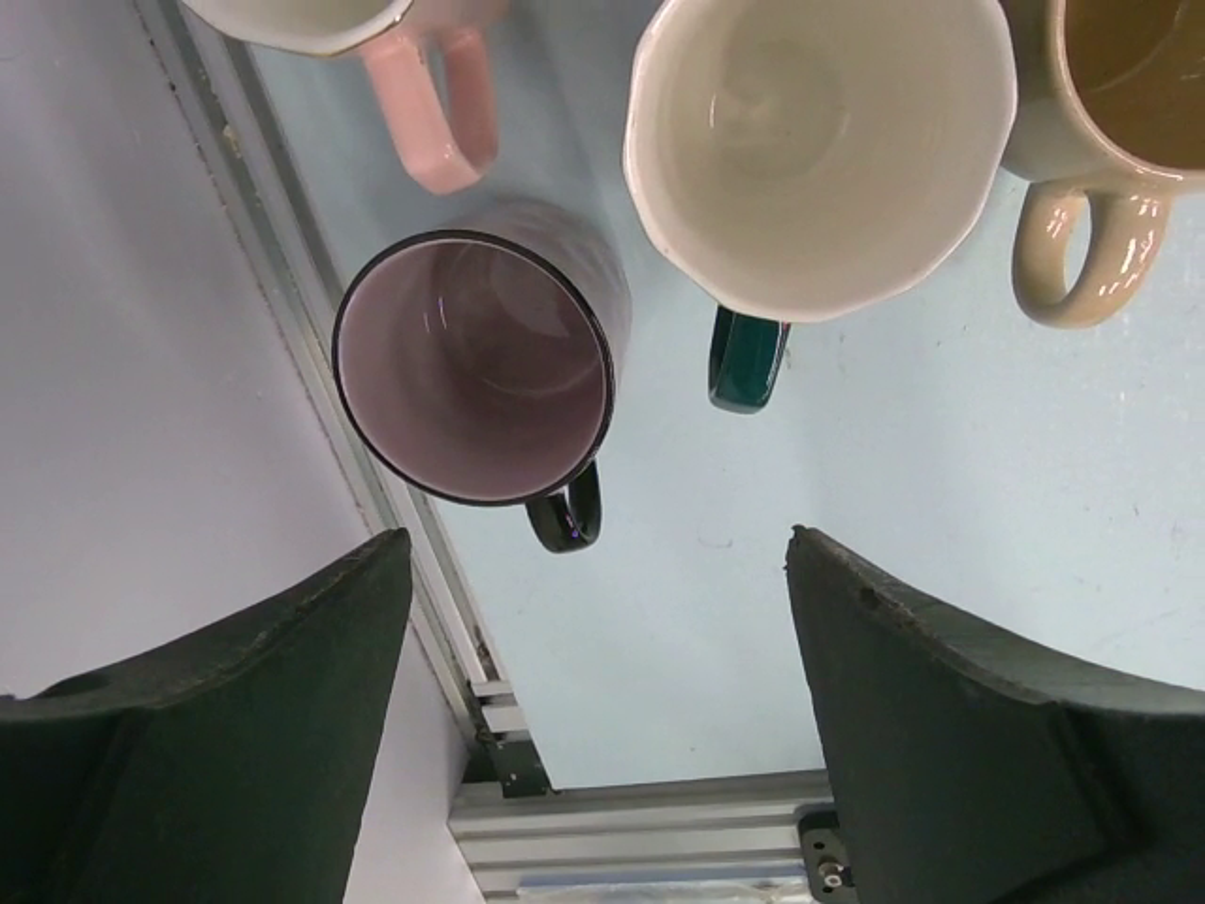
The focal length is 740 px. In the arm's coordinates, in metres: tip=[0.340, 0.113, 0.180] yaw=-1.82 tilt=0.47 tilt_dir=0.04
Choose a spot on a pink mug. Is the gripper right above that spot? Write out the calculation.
Pink mug: pixel (445, 145)
Spot straight below the gripper: (664, 332)
Gap right in the image ≈ -0.048 m
Gap up in the image ≈ 0.074 m
Image right, in the arm's axes = (cos(yaw), sin(yaw)) = (cos(-1.82), sin(-1.82)) = (-0.247, -0.969)
Image up, in the arm's axes = (-sin(yaw), cos(yaw)) = (0.969, -0.247)
Move = gap right × image right + gap up × image up = -0.048 × (-0.247, -0.969) + 0.074 × (0.969, -0.247) = (0.084, 0.028) m
Goal = tip + move = (0.340, 0.113) + (0.084, 0.028) = (0.424, 0.141) m
Length of the move = √(0.084² + 0.028²) = 0.089 m
Lined up (within 0.02 m)? 0.089 ≥ 0.02, so no
